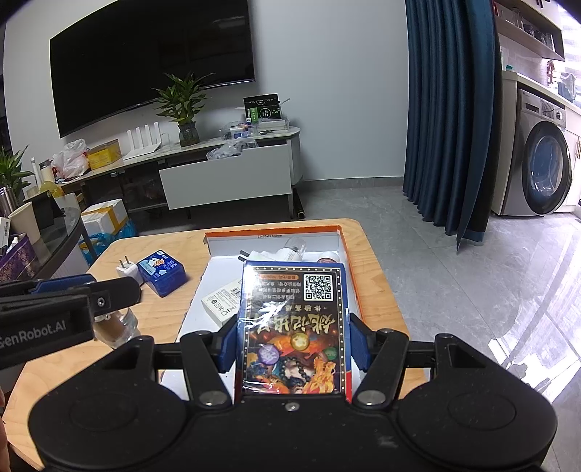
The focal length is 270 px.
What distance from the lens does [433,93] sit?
1.006 meters

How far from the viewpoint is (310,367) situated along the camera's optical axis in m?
0.113

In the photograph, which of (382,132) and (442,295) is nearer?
(442,295)

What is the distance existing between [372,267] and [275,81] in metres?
1.360

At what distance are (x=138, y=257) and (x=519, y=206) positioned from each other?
1921 mm

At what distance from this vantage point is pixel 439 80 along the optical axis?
0.917m

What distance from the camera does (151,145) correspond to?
137.0 centimetres

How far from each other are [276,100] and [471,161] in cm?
102.1

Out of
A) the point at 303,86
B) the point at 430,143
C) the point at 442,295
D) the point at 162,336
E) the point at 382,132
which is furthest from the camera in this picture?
the point at 382,132

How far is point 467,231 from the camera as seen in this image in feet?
3.414

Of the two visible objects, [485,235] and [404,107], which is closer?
[485,235]

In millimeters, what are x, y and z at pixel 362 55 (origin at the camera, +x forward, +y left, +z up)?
(1205, -403, 1144)

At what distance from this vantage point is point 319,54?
1.214 metres

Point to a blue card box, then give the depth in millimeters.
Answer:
[294, 309], 126 millimeters

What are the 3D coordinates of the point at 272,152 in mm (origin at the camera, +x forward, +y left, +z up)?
(1114, 85, 442)

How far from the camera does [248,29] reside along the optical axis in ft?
3.494

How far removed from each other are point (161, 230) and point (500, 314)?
1.705 meters

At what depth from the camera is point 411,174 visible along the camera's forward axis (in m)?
1.430
